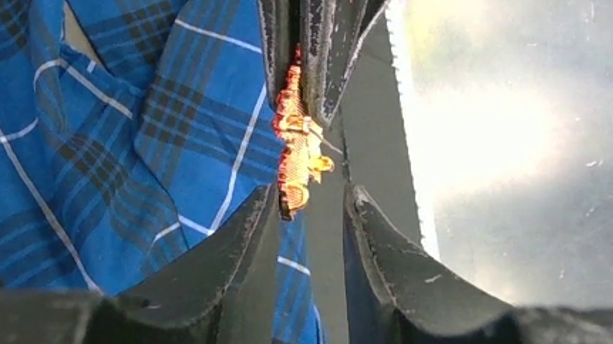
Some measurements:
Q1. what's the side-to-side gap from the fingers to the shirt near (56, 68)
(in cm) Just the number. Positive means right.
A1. -13.3

